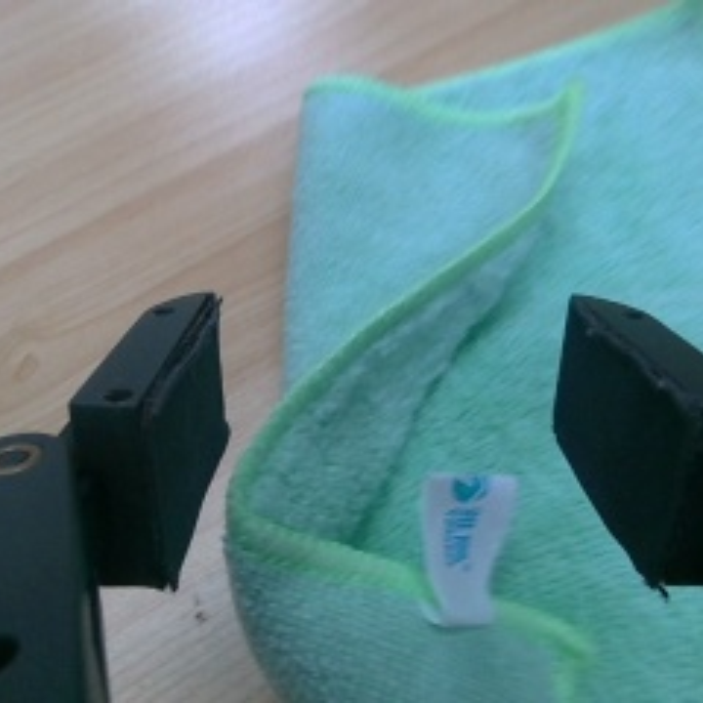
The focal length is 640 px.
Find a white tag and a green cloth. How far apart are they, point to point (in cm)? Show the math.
White tag: pixel (467, 502), depth: about 15.1 cm
Green cloth: pixel (599, 168), depth: about 20.0 cm
Offset in the image plane: about 10.7 cm
Depth offset = 20.0 - 15.1 = 4.9 cm
Straight-line distance = sqrt(offset in the image plane^2 + depth offset^2) = sqrt(10.7^2 + 4.9^2) = 11.8 cm
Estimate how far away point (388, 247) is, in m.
0.19
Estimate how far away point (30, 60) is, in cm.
24.2
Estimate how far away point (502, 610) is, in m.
0.14
